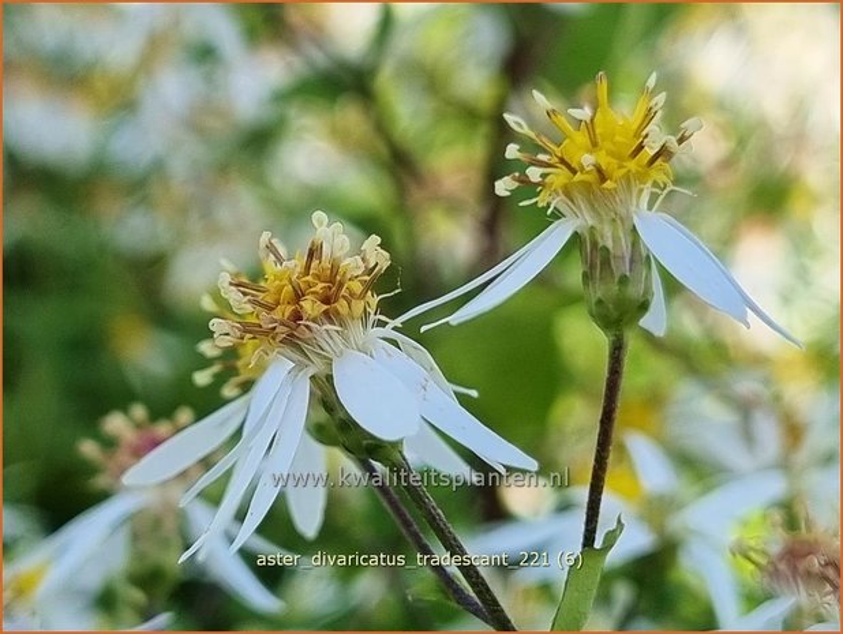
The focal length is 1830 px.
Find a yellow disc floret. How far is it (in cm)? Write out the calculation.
Pixel: (596, 149)
Endpoints: (495, 184), (700, 124)
Size in pixels = sqrt((700 - 495)**2 + (184 - 124)**2) = 214 px
Actual size ~ 1.0 cm
Depth = focal length * actual size / size in pixels = 1830 * 1.0 / 214 = 8.6 cm
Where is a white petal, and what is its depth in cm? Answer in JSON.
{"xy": [277, 457], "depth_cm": 8.2}
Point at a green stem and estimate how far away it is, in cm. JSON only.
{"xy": [604, 438], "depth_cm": 8.1}
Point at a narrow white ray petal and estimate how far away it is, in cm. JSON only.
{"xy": [244, 472], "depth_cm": 8.1}
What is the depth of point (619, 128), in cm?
8.9
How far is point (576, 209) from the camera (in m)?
0.086
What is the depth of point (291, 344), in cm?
8.5
